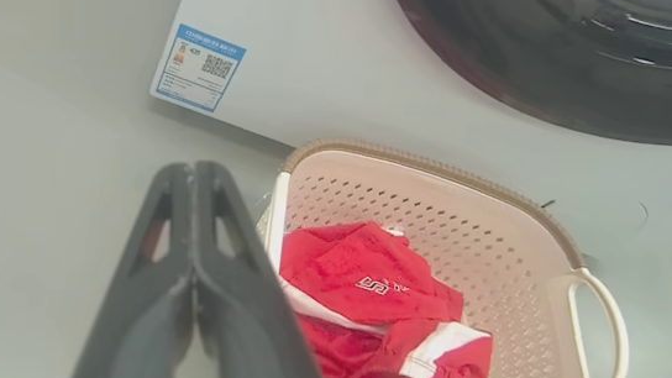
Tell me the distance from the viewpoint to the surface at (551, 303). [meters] about 0.601 m
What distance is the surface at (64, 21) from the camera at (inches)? about 25.3 in
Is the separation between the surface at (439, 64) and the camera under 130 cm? yes
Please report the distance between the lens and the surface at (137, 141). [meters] about 0.613 m
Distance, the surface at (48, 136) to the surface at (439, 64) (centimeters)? about 38.0 cm
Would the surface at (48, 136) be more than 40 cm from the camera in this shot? yes
